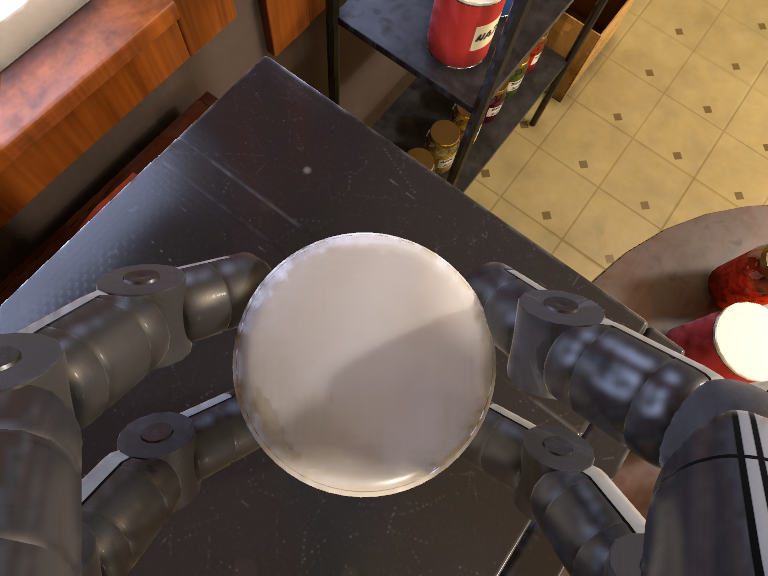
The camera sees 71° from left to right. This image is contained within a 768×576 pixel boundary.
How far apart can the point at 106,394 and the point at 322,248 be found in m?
0.049

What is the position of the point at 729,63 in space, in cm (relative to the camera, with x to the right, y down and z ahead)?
(121.5, -79.0, 190.2)

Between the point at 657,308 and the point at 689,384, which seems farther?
the point at 657,308

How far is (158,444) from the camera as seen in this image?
116 mm

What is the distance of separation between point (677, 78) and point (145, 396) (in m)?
2.074

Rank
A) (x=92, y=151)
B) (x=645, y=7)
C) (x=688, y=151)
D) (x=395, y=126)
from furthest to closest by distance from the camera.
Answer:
1. (x=645, y=7)
2. (x=688, y=151)
3. (x=395, y=126)
4. (x=92, y=151)

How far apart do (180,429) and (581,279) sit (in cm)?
32.7

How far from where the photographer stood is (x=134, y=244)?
0.369 m

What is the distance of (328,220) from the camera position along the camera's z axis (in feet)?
1.264

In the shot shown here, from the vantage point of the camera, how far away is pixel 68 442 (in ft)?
0.220

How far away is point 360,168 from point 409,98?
3.563ft

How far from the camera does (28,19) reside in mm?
560

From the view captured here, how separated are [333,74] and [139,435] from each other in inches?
38.42

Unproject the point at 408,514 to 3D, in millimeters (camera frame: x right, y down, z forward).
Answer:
(15, 139, 331)

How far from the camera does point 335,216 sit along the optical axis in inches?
15.22

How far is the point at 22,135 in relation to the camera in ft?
1.821

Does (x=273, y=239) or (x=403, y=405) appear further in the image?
(x=273, y=239)

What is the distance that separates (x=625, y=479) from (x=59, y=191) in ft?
2.788

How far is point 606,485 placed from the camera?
0.112 meters

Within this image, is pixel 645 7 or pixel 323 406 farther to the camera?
pixel 645 7

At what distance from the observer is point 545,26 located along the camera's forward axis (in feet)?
2.945

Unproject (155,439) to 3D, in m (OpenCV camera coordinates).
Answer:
(-0.049, 0.033, 0.116)

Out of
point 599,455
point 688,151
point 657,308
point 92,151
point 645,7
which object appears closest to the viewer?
point 599,455
